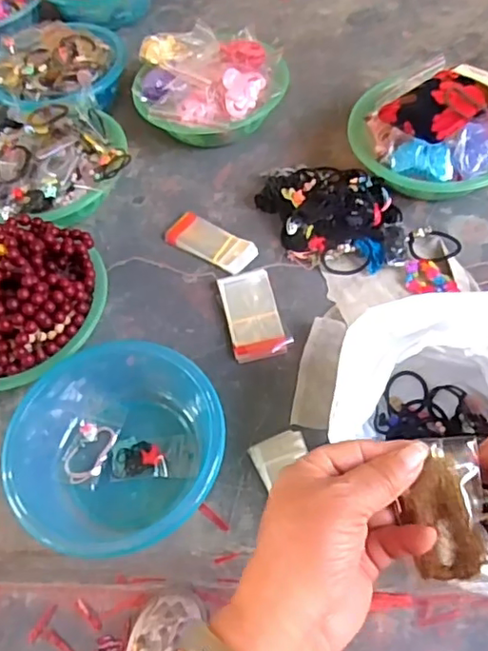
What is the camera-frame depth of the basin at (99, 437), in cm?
64.1
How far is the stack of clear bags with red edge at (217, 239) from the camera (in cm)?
81.0
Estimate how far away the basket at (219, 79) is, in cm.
92.8
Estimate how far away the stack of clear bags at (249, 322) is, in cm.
74.1
